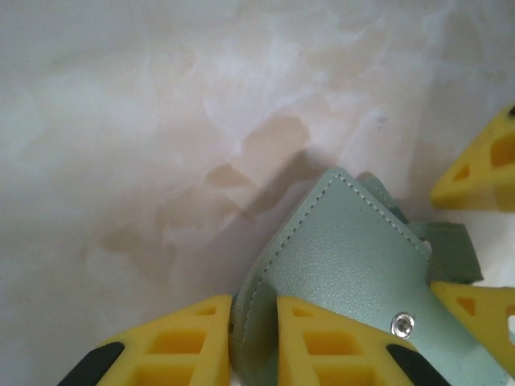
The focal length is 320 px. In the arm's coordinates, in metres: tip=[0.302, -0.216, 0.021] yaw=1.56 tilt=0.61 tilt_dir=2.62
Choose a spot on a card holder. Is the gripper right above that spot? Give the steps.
Card holder: pixel (346, 265)
Spot straight below the gripper: (254, 311)
Offset right in the image ≈ 0.028 m
Offset up in the image ≈ 0.012 m
Image right, in the arm's axes = (cos(yaw), sin(yaw)) = (cos(1.56), sin(1.56)) = (0.011, 1.000)
Image up, in the arm's axes = (-sin(yaw), cos(yaw)) = (-1.000, 0.011)
Move = offset right × image right + offset up × image up = 0.028 × (0.011, 1.000) + 0.012 × (-1.000, 0.011) = (-0.012, 0.028) m
Target = tip + move = (0.302, -0.216) + (-0.012, 0.028) = (0.290, -0.188) m
Length of the move = √((-0.012)² + 0.028²) = 0.030 m
Lined up (within 0.02 m)? 0.030 ≥ 0.02, so no
